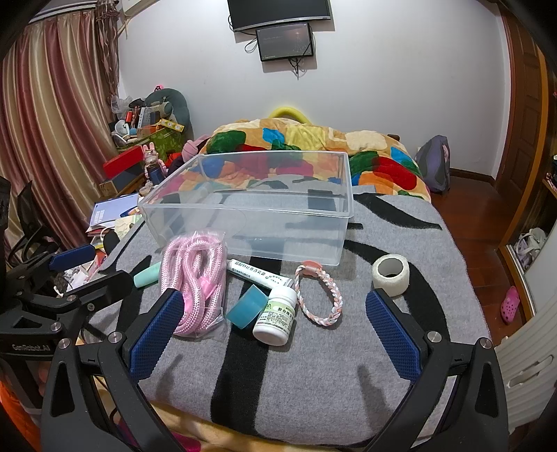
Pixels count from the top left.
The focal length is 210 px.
Input: What depth does the camera see the teal tape roll at pixel <245, 307> at?
A. 0.16 m B. 0.30 m C. 0.98 m D. 0.54 m
Output: A. 0.16 m
Input: Give me the range from the camera to the surface at <153, 266>.
A. 0.24 m B. 0.87 m C. 0.45 m D. 0.12 m
Output: A. 0.24 m
Input: what is distance of the white pill bottle at pixel <277, 316> to the camera
A. 0.32 m B. 0.16 m C. 0.08 m
Output: B. 0.16 m
Input: Let me know the depth of the surface at <361, 216>.
A. 0.44 m B. 0.68 m C. 1.05 m D. 0.29 m
Output: D. 0.29 m
Input: camera to the surface at <204, 375> longer than camera to the mint tube at pixel <146, 274>?
A. No B. Yes
Output: A. No
Input: Depth reading at the surface at <119, 275>?
A. 0.05 m B. 0.02 m C. 0.11 m D. 0.01 m
Output: C. 0.11 m
Input: I want to know how far the white ointment tube at pixel <254, 274> is from the camera.
A. 0.05 m B. 0.10 m C. 0.46 m D. 0.22 m
Output: D. 0.22 m
Input: What distance separates the surface at <438, 304> from the camera?
A. 0.04 m B. 0.16 m C. 0.02 m D. 0.08 m
Output: B. 0.16 m
